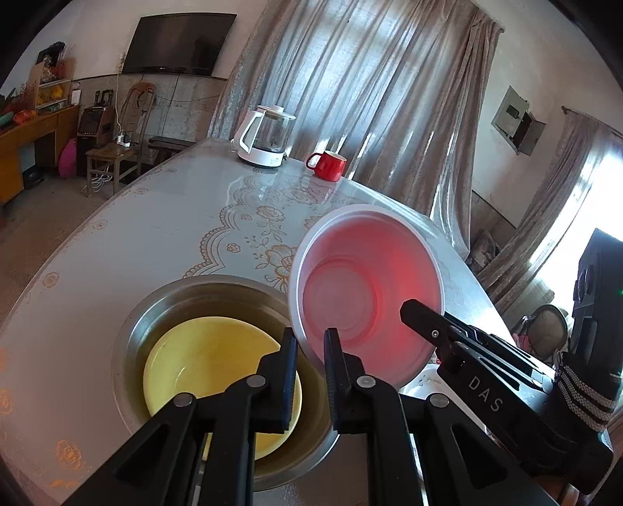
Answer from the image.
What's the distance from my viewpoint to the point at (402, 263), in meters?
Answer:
I'd estimate 0.168 m.
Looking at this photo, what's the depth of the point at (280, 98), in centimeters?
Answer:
Estimated at 144.0 cm.
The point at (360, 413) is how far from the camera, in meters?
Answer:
About 0.064 m.
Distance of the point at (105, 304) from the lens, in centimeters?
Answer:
It's 17.9 cm away.
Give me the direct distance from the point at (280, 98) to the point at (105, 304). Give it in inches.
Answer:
72.2 in or so.
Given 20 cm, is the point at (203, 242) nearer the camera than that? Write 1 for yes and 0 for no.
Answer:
0
